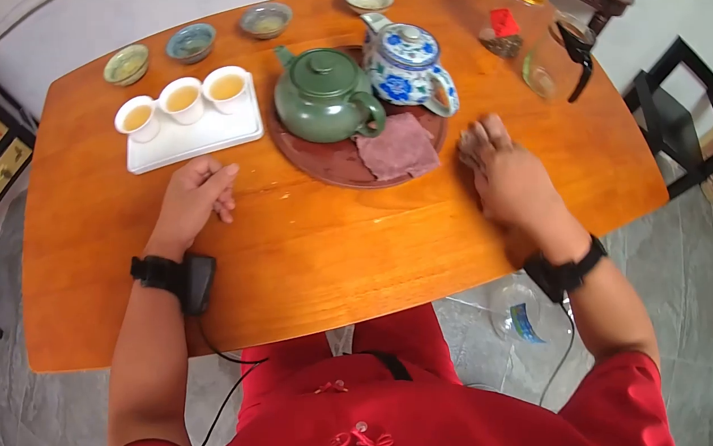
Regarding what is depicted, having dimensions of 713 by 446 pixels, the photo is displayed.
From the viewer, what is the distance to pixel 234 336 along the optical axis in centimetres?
36.6

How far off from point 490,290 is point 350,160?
3.044ft

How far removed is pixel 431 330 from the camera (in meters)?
0.589

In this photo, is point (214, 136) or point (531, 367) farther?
point (531, 367)

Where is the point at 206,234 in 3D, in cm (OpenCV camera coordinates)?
(-18.2, 1.4, 39.8)

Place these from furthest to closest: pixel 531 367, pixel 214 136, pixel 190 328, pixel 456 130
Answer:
1. pixel 531 367
2. pixel 456 130
3. pixel 214 136
4. pixel 190 328

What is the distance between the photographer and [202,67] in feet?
1.633

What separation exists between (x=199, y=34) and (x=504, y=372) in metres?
1.344

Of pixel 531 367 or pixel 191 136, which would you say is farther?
pixel 531 367

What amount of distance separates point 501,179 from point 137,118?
0.471 metres

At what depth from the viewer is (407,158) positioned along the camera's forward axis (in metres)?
0.435

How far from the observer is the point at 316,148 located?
0.435m

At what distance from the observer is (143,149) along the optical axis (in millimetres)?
419

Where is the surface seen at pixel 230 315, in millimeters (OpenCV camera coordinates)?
(-142, 106, 371)

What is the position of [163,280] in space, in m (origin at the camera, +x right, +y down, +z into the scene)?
(-0.207, 0.063, 0.333)

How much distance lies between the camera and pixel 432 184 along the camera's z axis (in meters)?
0.457

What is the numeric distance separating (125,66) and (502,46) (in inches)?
26.49

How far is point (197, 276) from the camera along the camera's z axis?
357 mm

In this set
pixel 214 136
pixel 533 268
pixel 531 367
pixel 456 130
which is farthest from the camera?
pixel 531 367

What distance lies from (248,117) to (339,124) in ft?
0.451

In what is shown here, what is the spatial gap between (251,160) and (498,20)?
1.566 feet

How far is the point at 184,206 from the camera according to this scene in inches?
13.96
